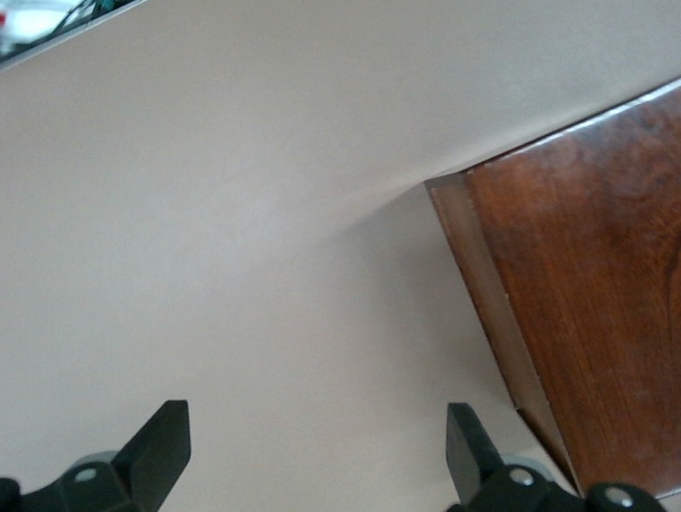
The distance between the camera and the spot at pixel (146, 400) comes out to 635 millimetres.
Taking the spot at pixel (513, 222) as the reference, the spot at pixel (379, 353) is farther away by 240 millimetres.
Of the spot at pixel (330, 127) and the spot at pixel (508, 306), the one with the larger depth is the spot at pixel (330, 127).
